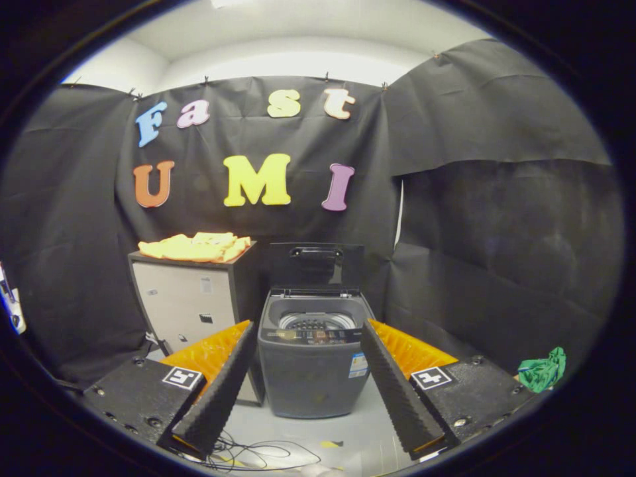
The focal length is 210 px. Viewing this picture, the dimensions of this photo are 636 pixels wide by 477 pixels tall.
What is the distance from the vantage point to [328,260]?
784 mm

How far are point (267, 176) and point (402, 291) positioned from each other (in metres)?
0.992

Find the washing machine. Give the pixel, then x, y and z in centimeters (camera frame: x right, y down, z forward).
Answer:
(313, 361), at (-1.1, 38.0, 48.5)

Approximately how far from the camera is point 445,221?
31.14 inches

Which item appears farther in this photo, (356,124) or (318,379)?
(356,124)

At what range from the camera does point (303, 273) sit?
0.788 m

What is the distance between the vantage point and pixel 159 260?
49.5 centimetres

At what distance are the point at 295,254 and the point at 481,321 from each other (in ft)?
2.592

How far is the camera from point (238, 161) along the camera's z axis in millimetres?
1016

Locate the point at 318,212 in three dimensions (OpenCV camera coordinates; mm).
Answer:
(2, -163, 1154)

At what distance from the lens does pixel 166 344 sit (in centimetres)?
54.8

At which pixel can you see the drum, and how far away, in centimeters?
(316, 322), 74.0 centimeters

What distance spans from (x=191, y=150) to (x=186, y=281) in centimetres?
90.1

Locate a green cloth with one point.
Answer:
(542, 371)

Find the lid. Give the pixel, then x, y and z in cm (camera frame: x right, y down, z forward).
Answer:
[316, 264], at (-0.6, 10.8, 78.4)

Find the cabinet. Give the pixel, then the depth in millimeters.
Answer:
[190, 305], 531 millimeters

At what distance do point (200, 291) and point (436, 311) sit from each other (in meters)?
0.936

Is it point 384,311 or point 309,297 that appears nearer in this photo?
point 309,297

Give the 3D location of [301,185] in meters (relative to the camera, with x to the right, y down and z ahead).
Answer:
(-0.085, -0.322, 1.106)

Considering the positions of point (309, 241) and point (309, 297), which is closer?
point (309, 297)

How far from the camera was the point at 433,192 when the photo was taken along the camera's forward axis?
0.850 metres

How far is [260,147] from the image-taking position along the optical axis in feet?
3.345
